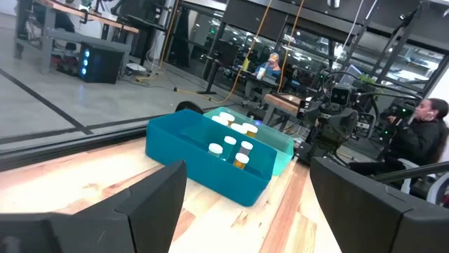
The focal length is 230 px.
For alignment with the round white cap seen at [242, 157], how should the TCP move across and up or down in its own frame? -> 2.0 cm to the right, 15.8 cm down.
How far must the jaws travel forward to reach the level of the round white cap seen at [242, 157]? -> 31.9 cm.
